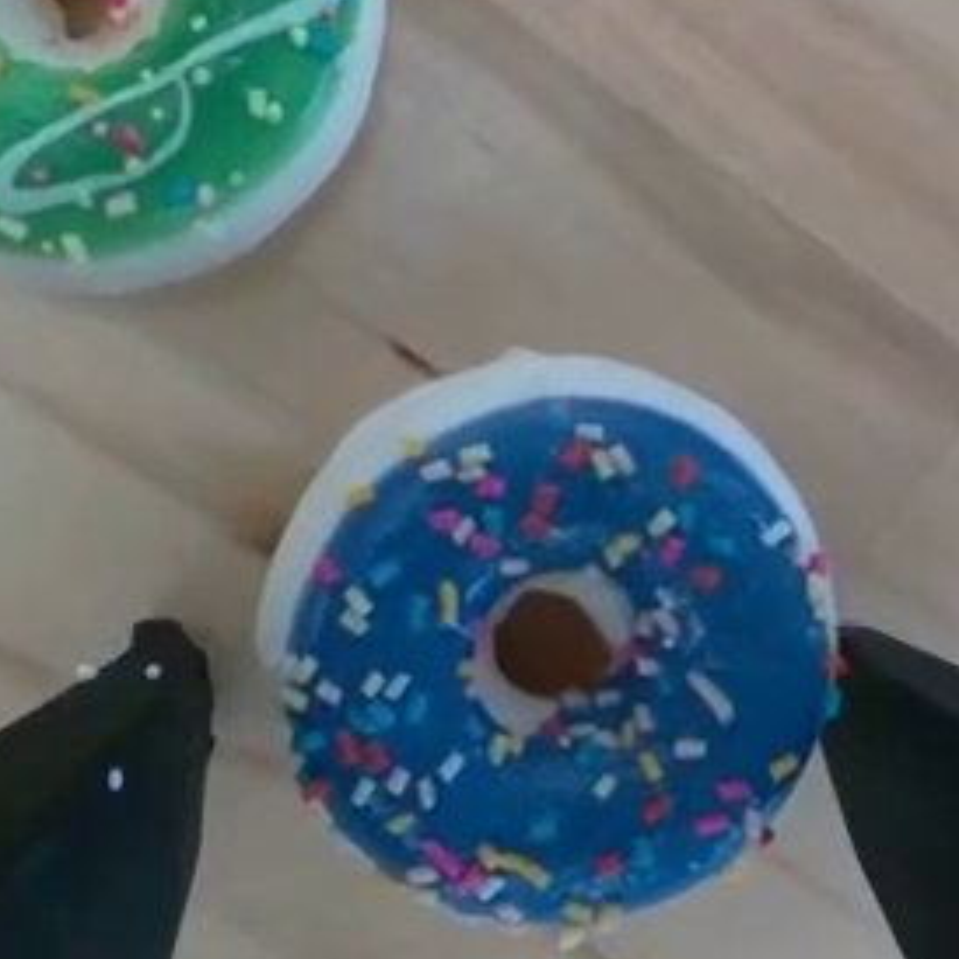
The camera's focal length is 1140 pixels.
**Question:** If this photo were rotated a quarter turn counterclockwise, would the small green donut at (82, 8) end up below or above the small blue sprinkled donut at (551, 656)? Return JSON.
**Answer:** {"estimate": "below"}

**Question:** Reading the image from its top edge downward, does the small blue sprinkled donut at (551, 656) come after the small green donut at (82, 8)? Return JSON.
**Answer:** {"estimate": "yes"}

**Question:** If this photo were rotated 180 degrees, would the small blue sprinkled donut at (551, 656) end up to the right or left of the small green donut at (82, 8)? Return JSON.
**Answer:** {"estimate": "left"}

